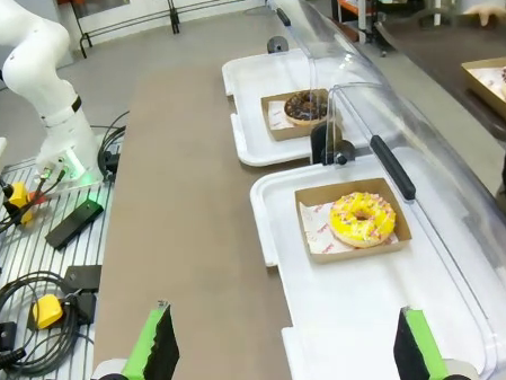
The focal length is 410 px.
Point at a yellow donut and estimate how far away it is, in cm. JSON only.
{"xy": [361, 218], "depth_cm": 56.9}
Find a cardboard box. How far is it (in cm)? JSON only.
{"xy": [328, 193], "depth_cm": 62.1}
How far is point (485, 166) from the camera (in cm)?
193.1
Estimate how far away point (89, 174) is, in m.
1.003
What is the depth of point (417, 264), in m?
0.523
